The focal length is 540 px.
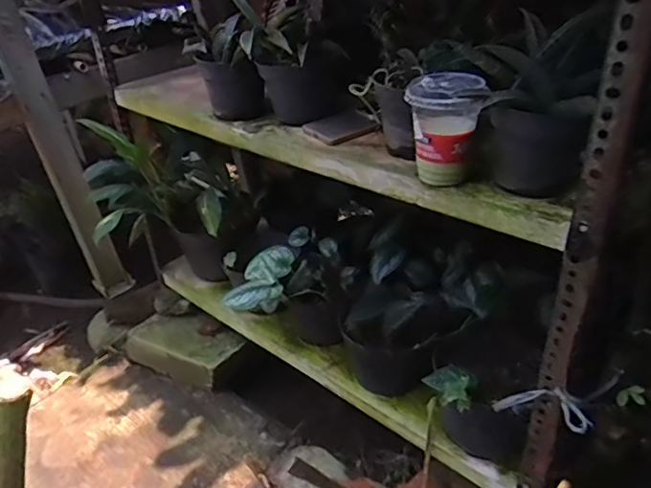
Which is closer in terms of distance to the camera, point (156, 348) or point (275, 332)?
point (275, 332)

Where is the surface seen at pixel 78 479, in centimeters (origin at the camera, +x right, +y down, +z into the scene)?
(-47.5, 45.5, 103.4)

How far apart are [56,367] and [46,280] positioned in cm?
39.4

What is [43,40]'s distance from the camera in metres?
1.207

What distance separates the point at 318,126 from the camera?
2.688ft

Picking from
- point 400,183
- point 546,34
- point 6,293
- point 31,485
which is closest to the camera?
point 546,34

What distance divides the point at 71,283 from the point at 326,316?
106.8cm

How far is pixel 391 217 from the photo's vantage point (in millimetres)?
980

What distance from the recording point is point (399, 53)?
0.722 meters

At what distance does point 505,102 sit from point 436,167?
10.8 centimetres

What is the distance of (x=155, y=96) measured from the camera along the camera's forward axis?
1069 mm

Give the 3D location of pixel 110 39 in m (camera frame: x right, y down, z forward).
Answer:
(-0.522, -0.497, 1.303)

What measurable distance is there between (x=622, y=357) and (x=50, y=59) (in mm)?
1276

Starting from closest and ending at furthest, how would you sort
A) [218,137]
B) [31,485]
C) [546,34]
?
[546,34] → [218,137] → [31,485]

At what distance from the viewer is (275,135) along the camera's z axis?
0.828 metres

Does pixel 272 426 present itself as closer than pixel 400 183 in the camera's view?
No

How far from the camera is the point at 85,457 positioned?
3.527 ft

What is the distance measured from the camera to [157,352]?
1.235 meters

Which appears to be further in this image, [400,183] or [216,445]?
[216,445]

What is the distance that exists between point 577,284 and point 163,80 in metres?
0.973

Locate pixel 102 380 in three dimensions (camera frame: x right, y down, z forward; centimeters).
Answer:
(-51.4, 31.5, 123.7)

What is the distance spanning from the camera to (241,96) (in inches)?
33.74

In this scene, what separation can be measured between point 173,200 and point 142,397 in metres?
0.442
